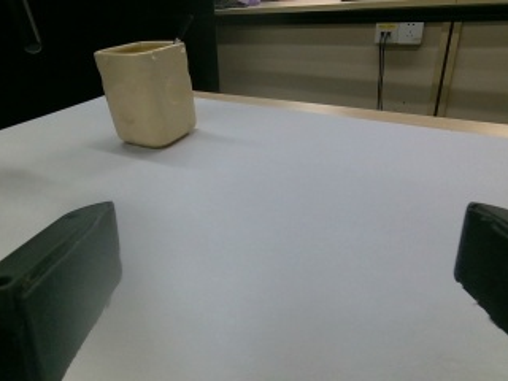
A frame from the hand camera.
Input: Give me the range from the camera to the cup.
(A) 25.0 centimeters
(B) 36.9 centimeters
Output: B
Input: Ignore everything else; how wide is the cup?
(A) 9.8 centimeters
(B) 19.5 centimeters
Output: A
